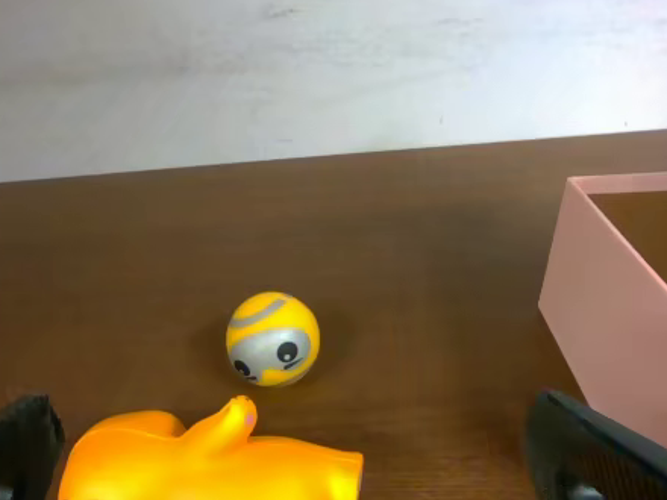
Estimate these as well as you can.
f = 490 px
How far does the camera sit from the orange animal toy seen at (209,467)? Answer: roughly 8.5 inches
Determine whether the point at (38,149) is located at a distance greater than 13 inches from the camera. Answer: yes
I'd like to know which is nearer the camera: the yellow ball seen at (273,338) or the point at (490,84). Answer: the yellow ball seen at (273,338)
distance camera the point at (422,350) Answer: roughly 13.3 inches
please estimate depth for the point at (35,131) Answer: roughly 23.1 inches
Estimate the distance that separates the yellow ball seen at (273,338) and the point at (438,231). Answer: roughly 8.8 inches
